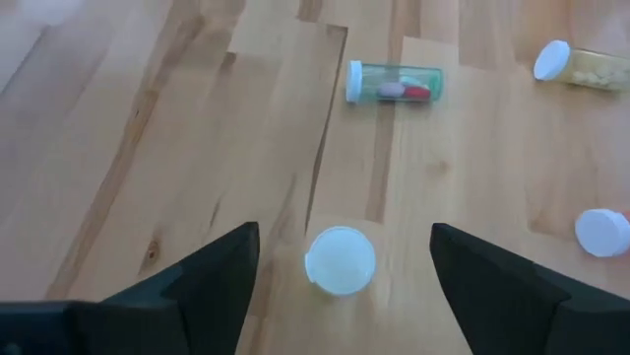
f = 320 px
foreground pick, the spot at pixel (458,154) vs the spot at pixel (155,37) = spot at pixel (458,154)
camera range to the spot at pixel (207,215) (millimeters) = 189
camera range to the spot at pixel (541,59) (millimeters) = 230
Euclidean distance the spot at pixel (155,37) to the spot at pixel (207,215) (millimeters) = 152
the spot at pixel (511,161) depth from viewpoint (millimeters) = 207
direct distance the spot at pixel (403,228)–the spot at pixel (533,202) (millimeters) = 85
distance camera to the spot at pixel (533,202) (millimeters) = 196
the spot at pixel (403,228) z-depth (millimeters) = 188
